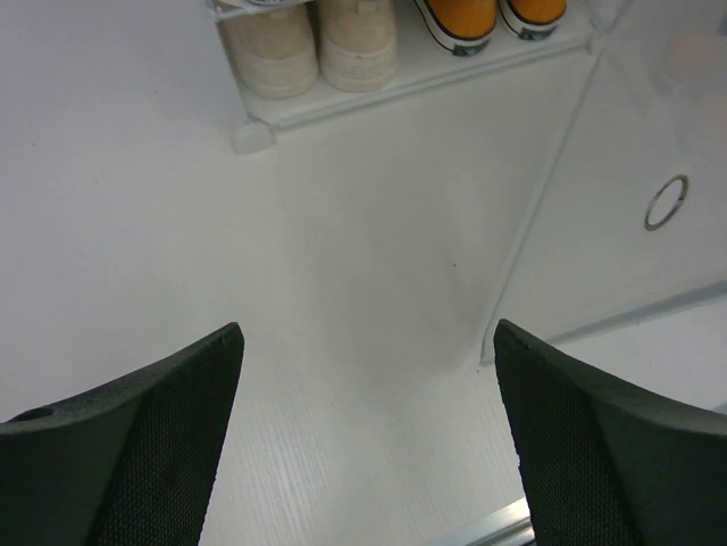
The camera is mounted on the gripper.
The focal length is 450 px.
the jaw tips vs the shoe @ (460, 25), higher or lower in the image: lower
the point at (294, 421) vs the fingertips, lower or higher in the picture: lower
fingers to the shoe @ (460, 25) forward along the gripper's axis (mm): 393
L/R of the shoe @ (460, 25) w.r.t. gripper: right
